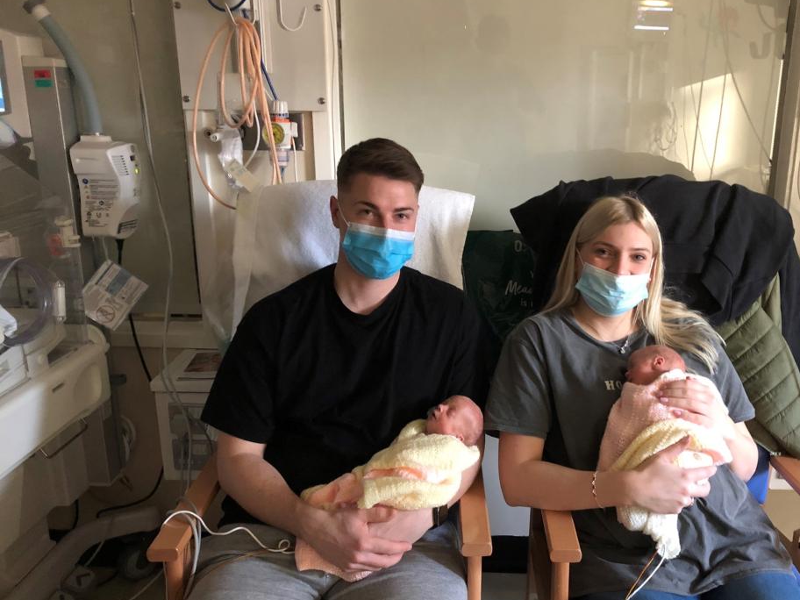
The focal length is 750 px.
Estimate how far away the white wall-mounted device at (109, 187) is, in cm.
203.5
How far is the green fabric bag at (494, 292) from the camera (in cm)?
212.1
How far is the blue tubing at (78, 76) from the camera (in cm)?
200.6
